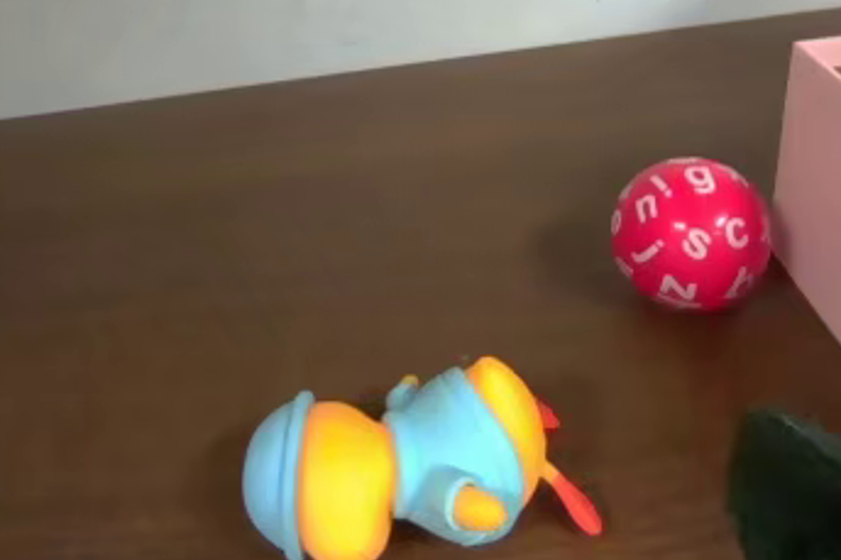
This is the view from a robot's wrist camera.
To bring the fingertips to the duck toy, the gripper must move 2.6 cm to the right, 12.0 cm down and 11.2 cm forward.
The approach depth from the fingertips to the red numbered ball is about 20.7 cm.
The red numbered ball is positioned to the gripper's right.
